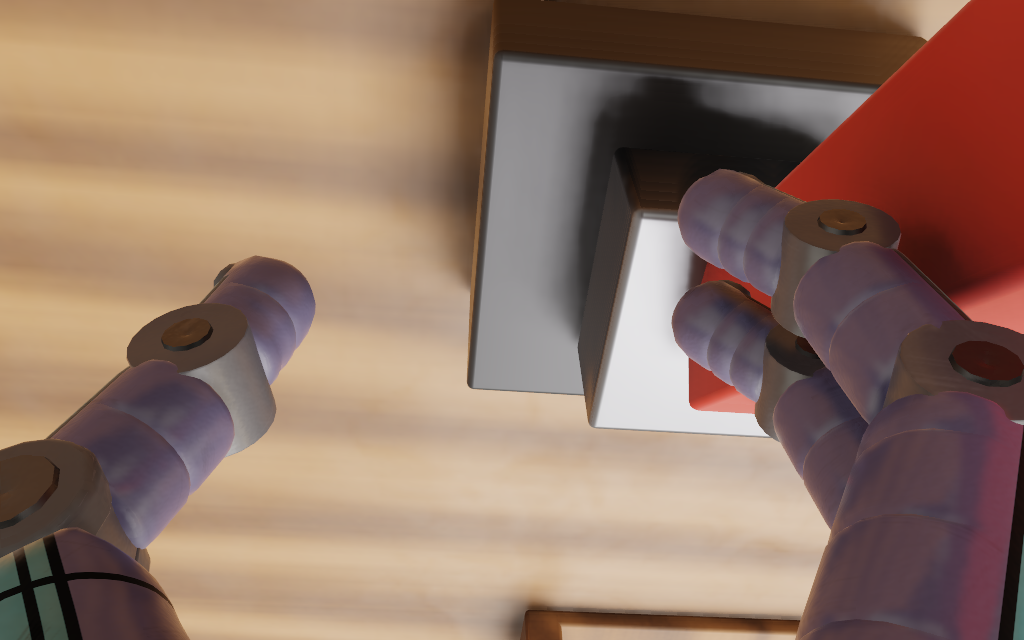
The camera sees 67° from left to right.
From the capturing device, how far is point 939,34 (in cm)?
7.9

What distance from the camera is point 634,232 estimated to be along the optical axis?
0.144 m

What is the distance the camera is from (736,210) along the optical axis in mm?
82

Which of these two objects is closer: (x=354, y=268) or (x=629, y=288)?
(x=629, y=288)

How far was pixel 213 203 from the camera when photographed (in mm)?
221

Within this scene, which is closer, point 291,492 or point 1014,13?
point 1014,13

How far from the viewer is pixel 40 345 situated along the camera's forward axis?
250 mm

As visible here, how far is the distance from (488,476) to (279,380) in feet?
0.279

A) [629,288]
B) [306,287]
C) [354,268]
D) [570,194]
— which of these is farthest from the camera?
[354,268]

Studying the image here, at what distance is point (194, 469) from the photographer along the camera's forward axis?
0.241ft

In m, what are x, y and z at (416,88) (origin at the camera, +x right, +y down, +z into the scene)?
(-0.025, -0.061, 0.203)

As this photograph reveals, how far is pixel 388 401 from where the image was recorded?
0.878 ft

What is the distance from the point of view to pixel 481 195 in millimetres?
176

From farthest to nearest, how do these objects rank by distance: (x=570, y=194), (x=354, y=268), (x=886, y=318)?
1. (x=354, y=268)
2. (x=570, y=194)
3. (x=886, y=318)

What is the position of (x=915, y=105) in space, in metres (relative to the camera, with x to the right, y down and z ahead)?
(0.043, -0.023, 0.082)

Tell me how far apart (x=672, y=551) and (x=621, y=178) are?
0.212 m

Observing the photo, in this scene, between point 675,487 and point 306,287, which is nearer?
point 306,287

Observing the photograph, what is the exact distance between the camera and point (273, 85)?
7.93 inches

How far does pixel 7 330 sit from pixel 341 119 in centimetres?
13.4

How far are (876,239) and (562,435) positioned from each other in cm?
21.3

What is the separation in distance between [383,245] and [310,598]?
183 millimetres

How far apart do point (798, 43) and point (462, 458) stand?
17.8cm

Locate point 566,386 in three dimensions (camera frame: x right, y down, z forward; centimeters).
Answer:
(1.4, 1.8, 20.5)
